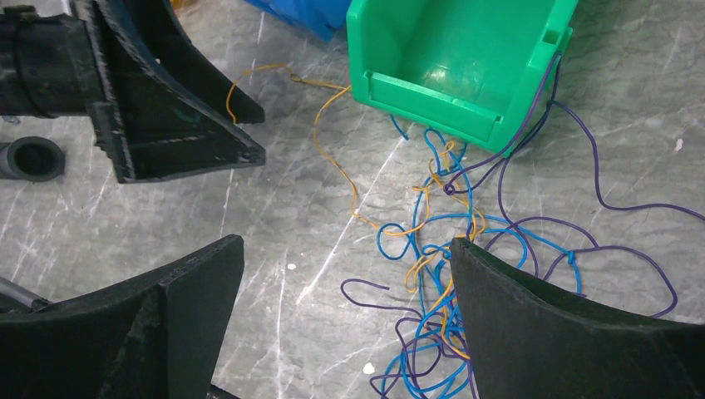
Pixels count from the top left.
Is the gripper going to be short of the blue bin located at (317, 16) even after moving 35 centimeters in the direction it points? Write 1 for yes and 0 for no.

0

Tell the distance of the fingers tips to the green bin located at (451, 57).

19.3 centimeters.

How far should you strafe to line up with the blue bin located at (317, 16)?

Left: 2.6 centimeters.

